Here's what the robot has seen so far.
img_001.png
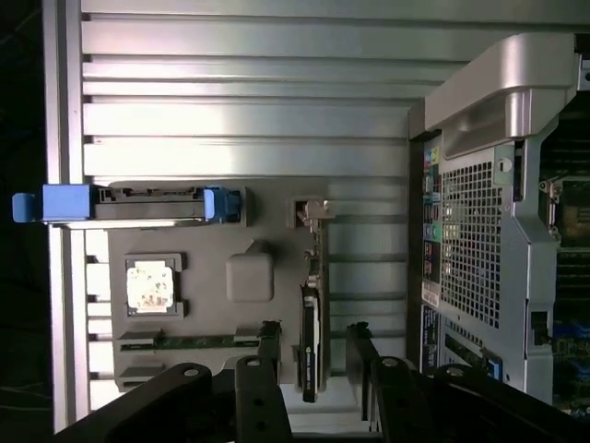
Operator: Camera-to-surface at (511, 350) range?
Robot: It's roughly 22.2 cm from the lens.
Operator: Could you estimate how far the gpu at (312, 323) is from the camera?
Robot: 29.3 cm.
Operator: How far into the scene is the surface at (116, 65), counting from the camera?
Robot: I'd say 35.9 cm.
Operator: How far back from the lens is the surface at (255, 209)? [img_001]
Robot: Maybe 36.4 cm.
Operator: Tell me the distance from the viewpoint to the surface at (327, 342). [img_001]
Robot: I'd estimate 33.9 cm.
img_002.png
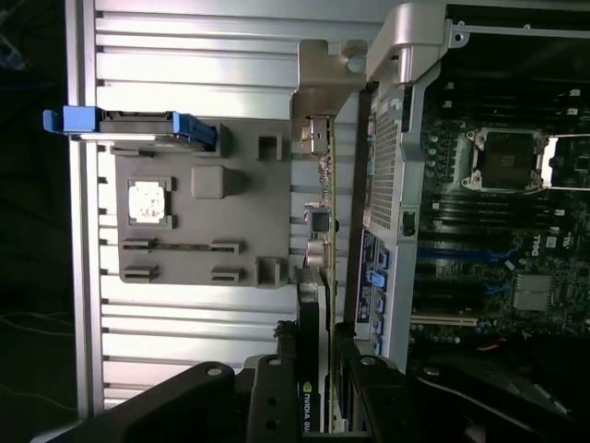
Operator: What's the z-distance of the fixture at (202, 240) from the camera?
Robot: Around 46.3 cm.
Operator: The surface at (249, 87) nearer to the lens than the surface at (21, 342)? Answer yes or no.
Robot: yes
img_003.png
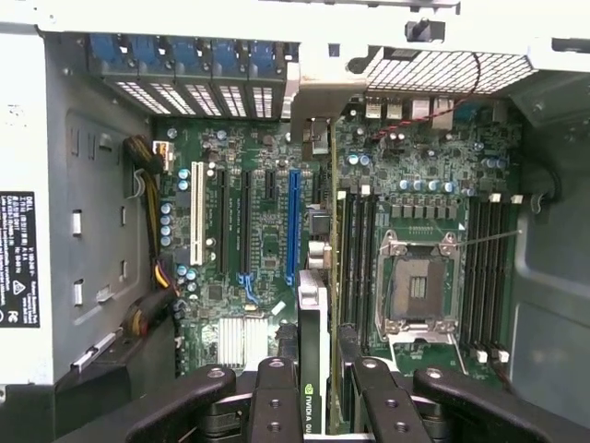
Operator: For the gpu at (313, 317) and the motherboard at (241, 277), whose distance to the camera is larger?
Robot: My answer is the motherboard.
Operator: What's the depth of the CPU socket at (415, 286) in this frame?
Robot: The depth is 33.2 cm.
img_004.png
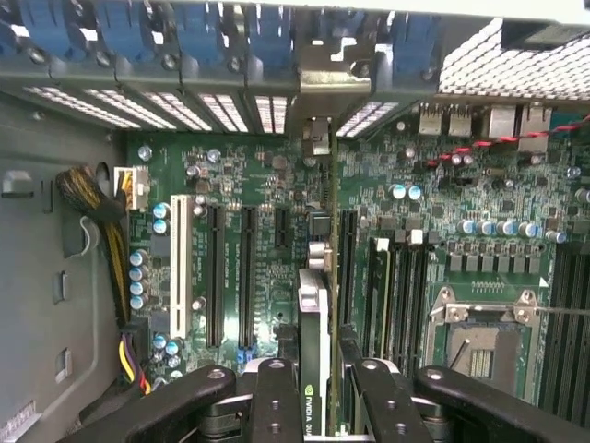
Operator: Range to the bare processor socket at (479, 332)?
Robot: It's about 23.8 cm away.
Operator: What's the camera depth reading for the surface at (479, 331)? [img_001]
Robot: The depth is 25.7 cm.
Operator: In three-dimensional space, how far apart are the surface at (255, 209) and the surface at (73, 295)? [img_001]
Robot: roughly 20.6 cm
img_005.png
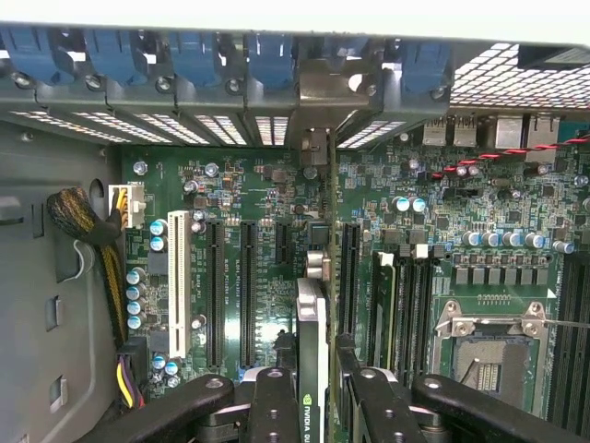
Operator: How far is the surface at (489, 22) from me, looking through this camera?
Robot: 6.8 cm from the camera.
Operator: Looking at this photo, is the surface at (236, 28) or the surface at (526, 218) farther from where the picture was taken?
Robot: The surface at (526, 218) is deeper.
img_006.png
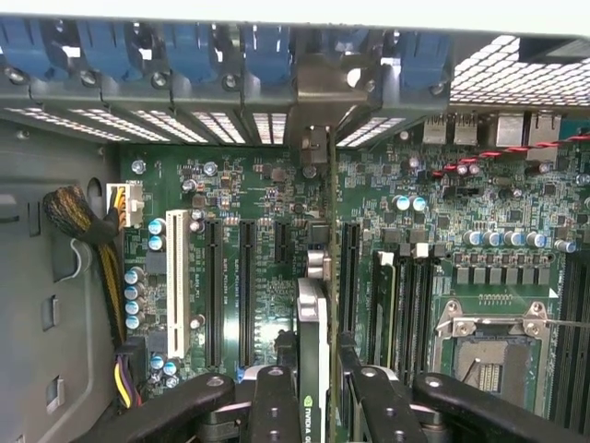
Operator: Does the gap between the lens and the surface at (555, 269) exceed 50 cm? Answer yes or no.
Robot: no
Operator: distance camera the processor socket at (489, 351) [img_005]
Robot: Looks like 23.3 cm.
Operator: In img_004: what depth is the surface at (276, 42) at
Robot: The surface at (276, 42) sits about 10.3 cm away.
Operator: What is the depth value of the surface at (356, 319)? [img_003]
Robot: That's 32.9 cm.
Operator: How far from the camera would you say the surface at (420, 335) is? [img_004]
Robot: 23.7 cm or so.
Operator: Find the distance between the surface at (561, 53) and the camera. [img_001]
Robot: About 20.2 cm from the camera.
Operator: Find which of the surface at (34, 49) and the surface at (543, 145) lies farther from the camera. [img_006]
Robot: The farther one is the surface at (543, 145).
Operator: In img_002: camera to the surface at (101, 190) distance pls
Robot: Around 46.4 cm.
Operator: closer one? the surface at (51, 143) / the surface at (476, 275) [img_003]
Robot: The surface at (51, 143) is nearer the lens.
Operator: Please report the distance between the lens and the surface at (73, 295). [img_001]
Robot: Roughly 36.5 cm.
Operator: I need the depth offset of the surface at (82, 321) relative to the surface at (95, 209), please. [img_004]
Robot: It's 3.0 cm farther away.
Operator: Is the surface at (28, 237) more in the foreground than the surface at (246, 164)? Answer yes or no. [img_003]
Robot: yes
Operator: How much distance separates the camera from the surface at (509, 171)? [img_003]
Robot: Approximately 33.0 cm.
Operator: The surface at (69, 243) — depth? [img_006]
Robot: It's roughly 16.9 cm from the lens.
